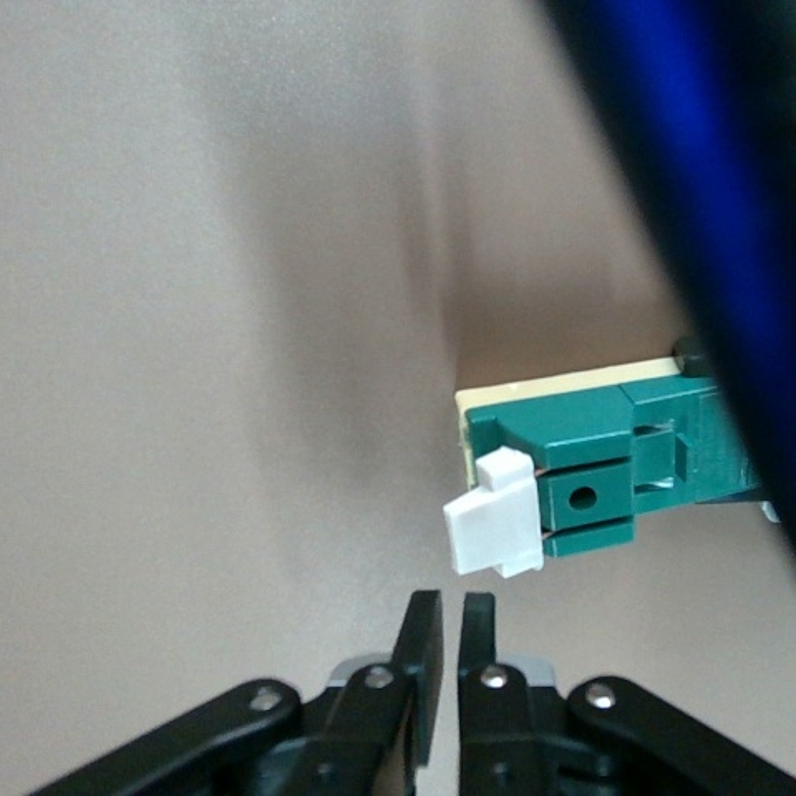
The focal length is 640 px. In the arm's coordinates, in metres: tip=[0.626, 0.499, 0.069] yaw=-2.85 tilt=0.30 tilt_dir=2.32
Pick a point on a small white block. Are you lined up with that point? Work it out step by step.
Small white block: pixel (493, 523)
Going straight down, the gripper lands at: (433, 486)
Offset right in the picture ≈ 0.014 m
Offset up in the picture ≈ 0.017 m, after correcting for the viewing angle (in raw pixels, the point is below the landing spot)
Picture right, in the arm's axes = (cos(yaw), sin(yaw)) = (cos(-2.85), sin(-2.85)) = (-0.958, -0.287)
Picture up, in the arm's axes = (-sin(yaw), cos(yaw)) = (0.287, -0.958)
Move = offset right * picture right + offset up * picture up = 0.014 * (-0.958, -0.287) + 0.017 * (0.287, -0.958) = (-0.009, -0.020) m
New position = tip + move = (0.626, 0.499) + (-0.009, -0.020) = (0.617, 0.479) m
Length of the move = sqrt((-0.009)^2 + (-0.020)^2) = 0.022 m
Lined up (within 0.02 m)? 0.022 >= 0.02, so no
